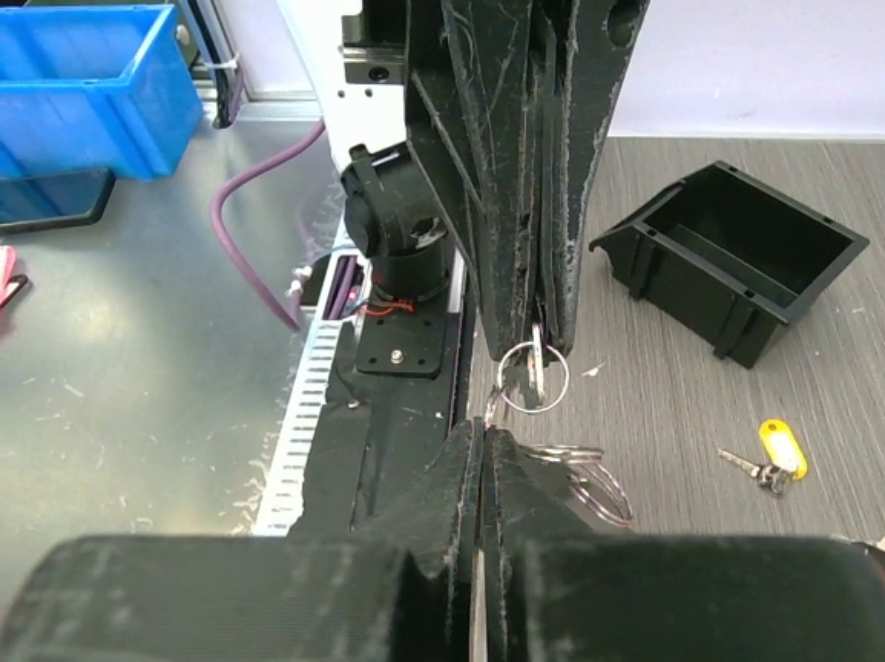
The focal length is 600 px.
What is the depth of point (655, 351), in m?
0.497
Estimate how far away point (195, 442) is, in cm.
45.6
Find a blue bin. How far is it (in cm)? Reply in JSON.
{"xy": [97, 88], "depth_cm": 53.9}
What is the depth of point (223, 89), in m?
0.684
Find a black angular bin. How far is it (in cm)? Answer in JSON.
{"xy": [721, 252], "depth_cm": 55.6}
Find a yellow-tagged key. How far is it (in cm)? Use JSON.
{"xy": [778, 440], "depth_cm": 44.3}
